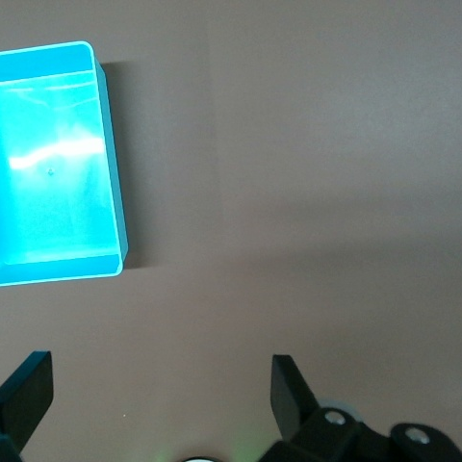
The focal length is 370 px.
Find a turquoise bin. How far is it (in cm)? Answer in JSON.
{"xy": [19, 117], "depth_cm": 60.4}
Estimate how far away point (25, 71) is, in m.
0.566
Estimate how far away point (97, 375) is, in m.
0.679
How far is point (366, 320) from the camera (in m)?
0.647
